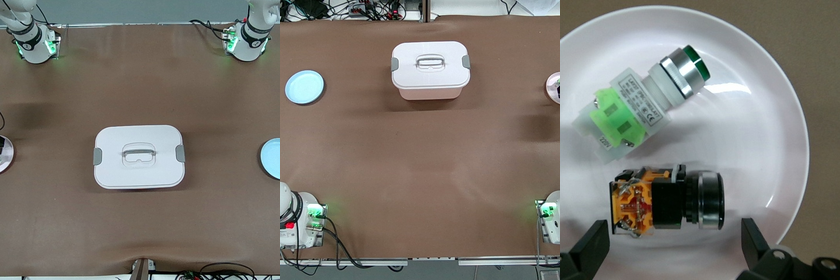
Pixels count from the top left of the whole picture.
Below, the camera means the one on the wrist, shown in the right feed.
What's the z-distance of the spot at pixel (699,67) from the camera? Approximately 127 millimeters.
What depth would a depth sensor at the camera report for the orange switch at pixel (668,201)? Around 130 millimeters.
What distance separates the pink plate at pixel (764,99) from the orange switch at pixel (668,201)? 88 millimeters
